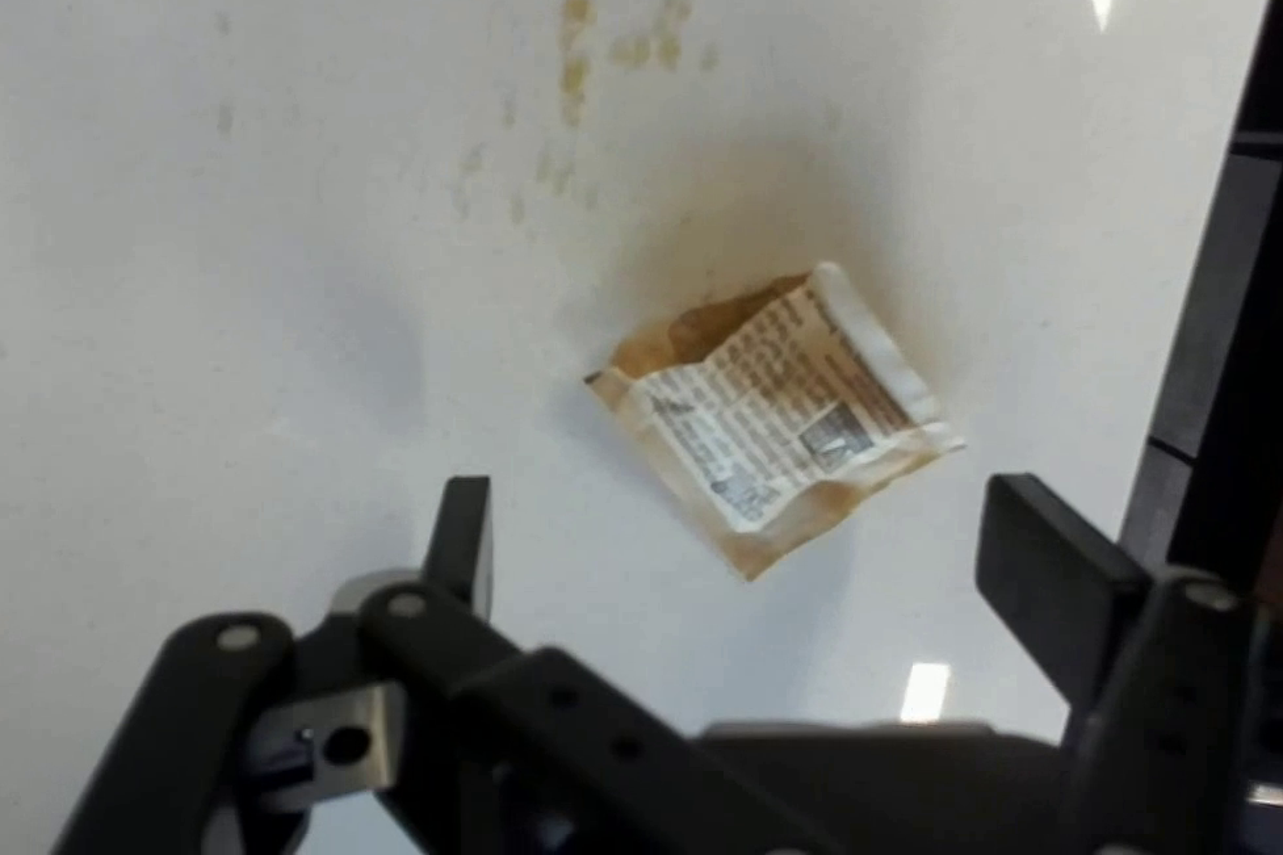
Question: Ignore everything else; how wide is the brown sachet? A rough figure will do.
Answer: Approximately 5 cm

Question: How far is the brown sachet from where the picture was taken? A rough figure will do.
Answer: Approximately 17 cm

